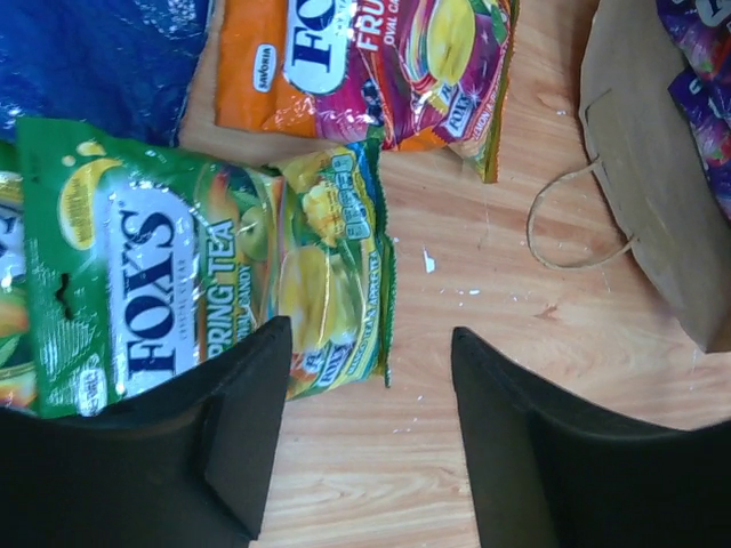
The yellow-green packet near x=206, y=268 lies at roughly 7.3 in from the camera.
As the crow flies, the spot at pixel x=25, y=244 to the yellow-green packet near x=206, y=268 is 2.5 in.
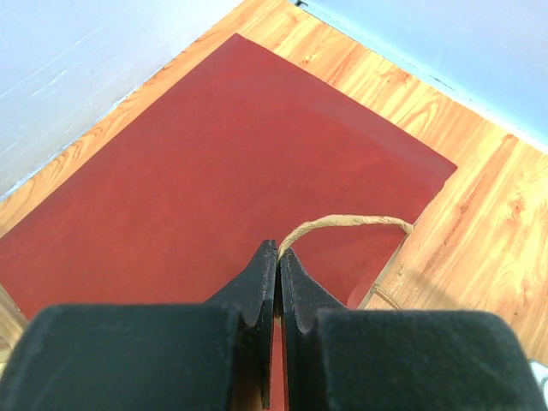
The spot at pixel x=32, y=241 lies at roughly 14.6 in from the camera.
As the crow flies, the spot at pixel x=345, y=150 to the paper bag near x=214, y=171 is 6.5 in.
